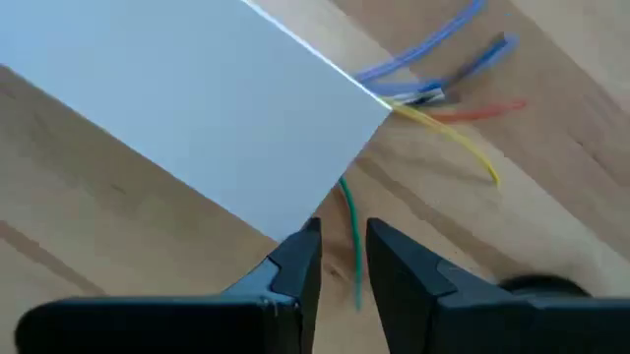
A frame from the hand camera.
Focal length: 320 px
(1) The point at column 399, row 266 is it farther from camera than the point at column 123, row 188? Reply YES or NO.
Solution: NO
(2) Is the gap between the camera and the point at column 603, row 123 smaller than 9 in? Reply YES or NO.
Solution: YES
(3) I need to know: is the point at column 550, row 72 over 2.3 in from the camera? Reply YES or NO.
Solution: YES
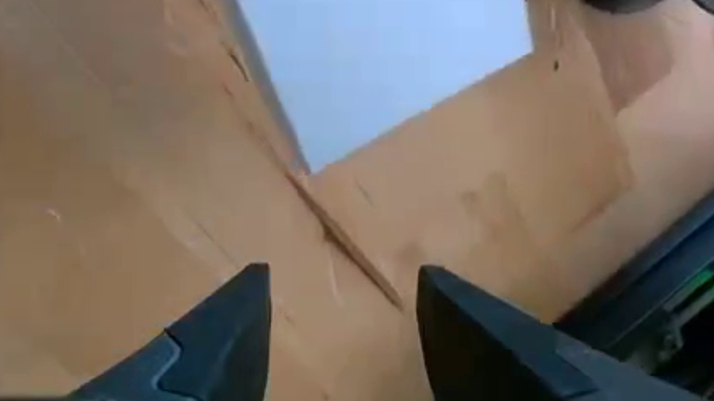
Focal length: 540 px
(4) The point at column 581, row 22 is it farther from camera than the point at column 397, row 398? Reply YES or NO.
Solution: NO
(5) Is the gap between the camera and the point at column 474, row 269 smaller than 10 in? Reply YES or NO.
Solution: YES
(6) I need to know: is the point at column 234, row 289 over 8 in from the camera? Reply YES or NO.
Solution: NO
